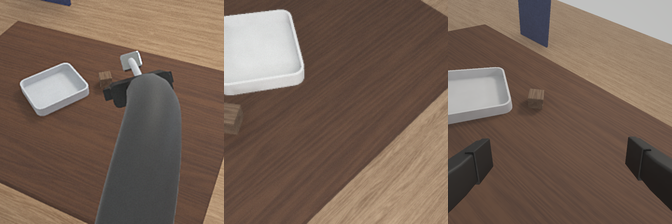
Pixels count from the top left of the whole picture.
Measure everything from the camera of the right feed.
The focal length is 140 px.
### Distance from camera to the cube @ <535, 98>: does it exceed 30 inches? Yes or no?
No.

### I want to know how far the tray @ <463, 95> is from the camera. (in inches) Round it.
15 inches.

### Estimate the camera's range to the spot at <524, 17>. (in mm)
2255 millimeters.

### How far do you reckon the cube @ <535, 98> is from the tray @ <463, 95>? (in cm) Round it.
20 centimeters.

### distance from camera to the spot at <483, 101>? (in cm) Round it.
38 centimeters.

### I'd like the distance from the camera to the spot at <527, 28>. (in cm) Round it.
235 centimeters.

